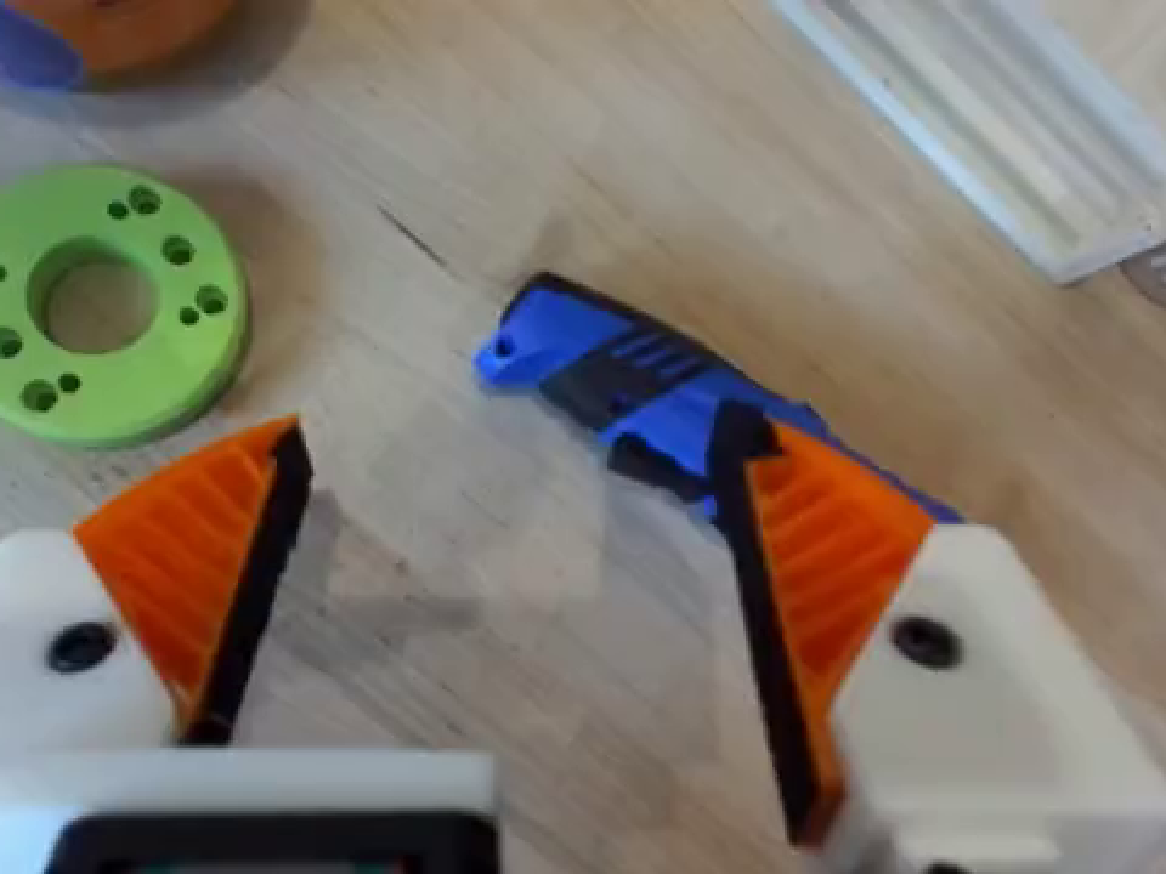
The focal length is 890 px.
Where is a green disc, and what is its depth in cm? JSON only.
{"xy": [74, 217], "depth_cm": 28.2}
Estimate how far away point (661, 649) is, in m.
0.310
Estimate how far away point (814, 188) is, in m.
0.378
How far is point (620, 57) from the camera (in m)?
0.373
